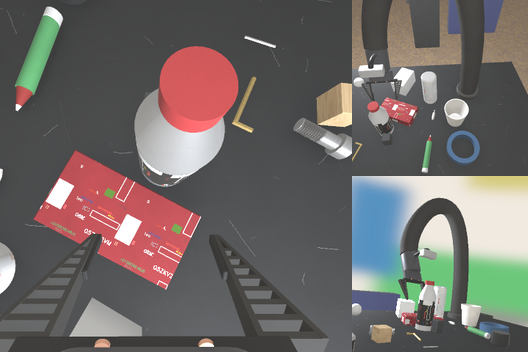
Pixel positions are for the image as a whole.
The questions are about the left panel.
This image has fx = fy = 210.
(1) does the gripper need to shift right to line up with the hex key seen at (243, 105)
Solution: yes
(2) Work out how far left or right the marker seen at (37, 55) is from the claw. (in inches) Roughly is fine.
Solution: 5 in left
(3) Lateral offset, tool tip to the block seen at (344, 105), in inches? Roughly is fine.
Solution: 8 in right
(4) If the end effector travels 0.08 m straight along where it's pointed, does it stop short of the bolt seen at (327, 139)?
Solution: yes
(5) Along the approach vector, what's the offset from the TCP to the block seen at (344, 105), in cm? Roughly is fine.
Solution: roughly 11 cm
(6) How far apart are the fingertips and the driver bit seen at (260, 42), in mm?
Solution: roughly 260 mm
